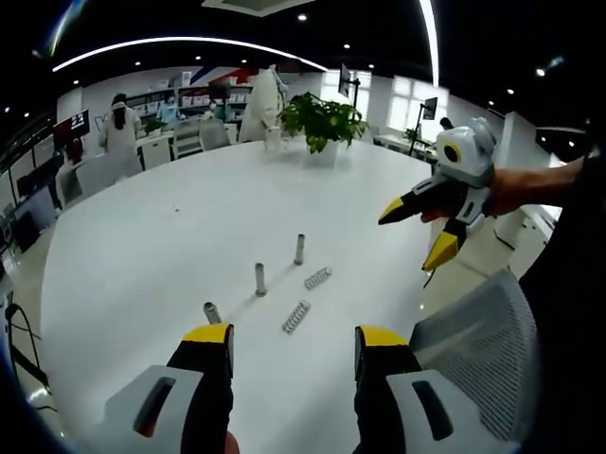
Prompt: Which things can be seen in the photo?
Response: White table, springs, metal cylinders, potted plant, grippers, chairs, people, shelves, ceiling lights.

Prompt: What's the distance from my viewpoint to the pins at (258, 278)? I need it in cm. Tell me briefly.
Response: The depth of the pins at (258, 278) is 26.6 centimeters.

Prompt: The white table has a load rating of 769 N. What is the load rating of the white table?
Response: 769 N

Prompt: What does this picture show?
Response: A wide-angle view from a gripper over a white table with small metal cylinders, springs and a potted plant on it, while a hand holds another gripper on the right and people stand in the background of an office-like room.

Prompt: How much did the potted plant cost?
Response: The photo can't tell.

